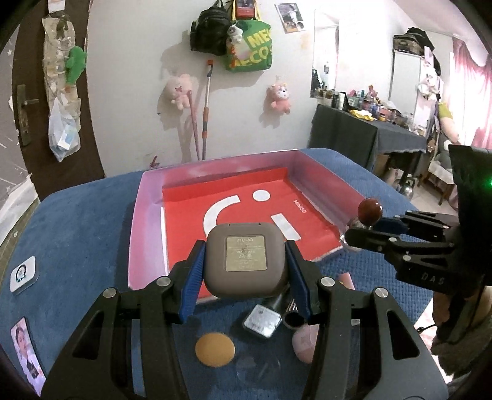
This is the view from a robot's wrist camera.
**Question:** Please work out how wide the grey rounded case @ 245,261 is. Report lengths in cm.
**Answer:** 4.5 cm

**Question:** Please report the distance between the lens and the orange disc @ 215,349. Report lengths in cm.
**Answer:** 13.2 cm

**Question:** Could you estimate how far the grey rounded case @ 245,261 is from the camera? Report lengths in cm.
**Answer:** 9.9 cm

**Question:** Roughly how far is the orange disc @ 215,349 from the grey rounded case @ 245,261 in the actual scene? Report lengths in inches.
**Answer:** 4.5 in

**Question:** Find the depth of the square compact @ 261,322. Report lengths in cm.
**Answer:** 15.7 cm

